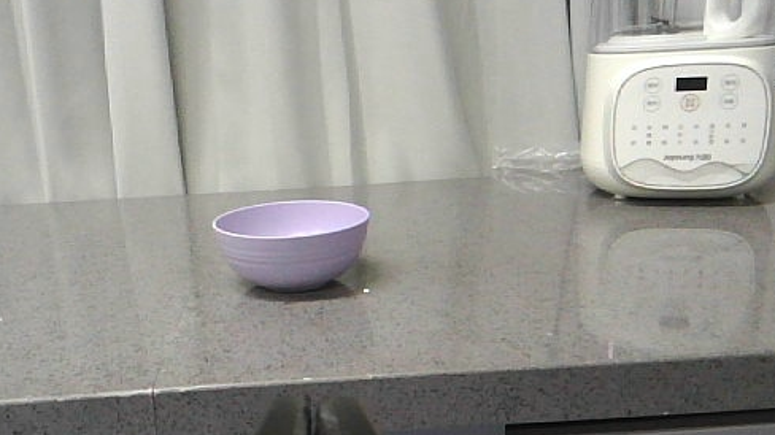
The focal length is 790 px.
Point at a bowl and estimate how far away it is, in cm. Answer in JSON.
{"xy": [289, 246], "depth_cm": 60.9}
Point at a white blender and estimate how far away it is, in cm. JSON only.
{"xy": [685, 80], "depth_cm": 82.4}
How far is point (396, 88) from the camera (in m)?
1.090
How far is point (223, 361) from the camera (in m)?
0.529
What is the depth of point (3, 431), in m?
0.495
